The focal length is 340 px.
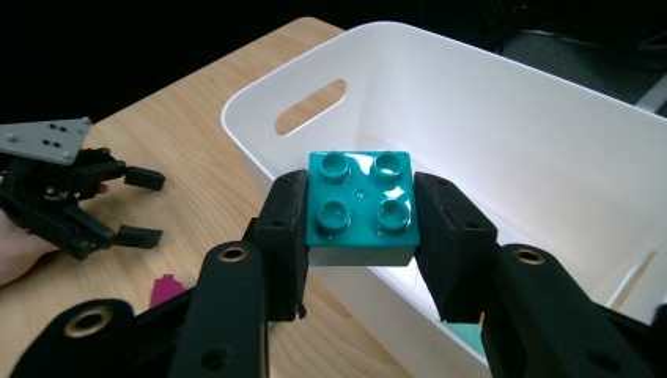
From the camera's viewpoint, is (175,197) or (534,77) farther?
(175,197)

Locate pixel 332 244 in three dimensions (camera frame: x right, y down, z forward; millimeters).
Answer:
(0, 16, 95)

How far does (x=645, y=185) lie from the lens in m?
0.208

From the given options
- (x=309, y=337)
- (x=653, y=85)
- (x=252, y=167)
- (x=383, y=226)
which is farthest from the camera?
(x=653, y=85)

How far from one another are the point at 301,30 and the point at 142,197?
40.2cm

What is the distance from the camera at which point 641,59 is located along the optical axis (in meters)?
1.467

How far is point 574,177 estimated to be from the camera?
0.798 ft

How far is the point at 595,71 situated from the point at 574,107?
1632 millimetres

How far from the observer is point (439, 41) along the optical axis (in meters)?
0.271

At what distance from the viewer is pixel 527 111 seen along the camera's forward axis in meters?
0.246

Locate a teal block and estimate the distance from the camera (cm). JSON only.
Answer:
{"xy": [359, 207], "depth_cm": 10.1}

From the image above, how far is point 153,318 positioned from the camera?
0.208 feet

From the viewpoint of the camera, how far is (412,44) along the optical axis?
29.1 cm

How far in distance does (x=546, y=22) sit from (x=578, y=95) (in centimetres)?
187.0

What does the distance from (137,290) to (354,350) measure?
0.704 ft

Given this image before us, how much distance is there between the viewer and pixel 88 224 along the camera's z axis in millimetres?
309

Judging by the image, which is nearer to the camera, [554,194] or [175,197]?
[554,194]

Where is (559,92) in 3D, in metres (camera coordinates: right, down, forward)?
(0.149, -0.063, 0.223)
